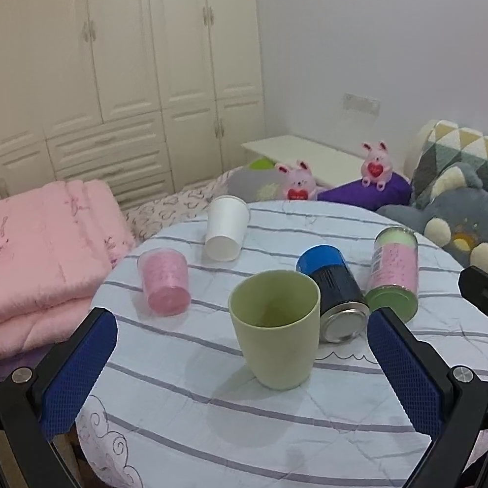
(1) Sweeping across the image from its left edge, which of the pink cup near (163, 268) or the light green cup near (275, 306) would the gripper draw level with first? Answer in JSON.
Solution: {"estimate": "the pink cup"}
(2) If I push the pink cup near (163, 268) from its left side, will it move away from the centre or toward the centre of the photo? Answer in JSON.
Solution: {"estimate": "toward the centre"}
